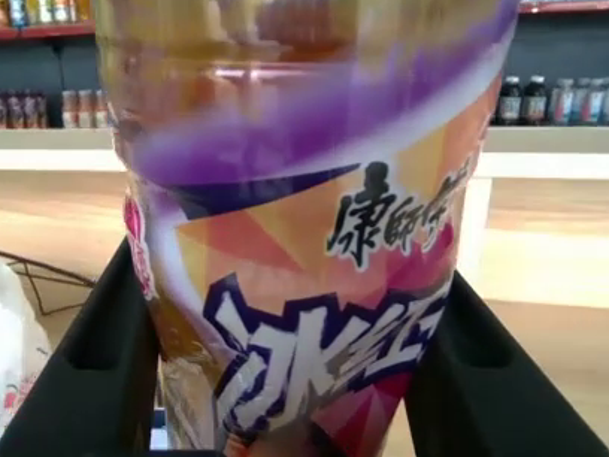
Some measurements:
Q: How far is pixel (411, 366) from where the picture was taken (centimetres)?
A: Roughly 9.0 cm from the viewpoint.
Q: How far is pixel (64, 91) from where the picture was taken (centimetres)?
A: Roughly 177.5 cm from the viewpoint.
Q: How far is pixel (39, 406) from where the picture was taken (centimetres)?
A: Roughly 6.7 cm from the viewpoint.
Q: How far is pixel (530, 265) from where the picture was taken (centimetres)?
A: Roughly 50.6 cm from the viewpoint.
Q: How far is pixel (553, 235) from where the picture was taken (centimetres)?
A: Roughly 49.4 cm from the viewpoint.
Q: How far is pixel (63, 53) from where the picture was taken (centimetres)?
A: Roughly 173.5 cm from the viewpoint.
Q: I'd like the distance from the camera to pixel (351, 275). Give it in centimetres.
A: It's about 7.0 cm away.
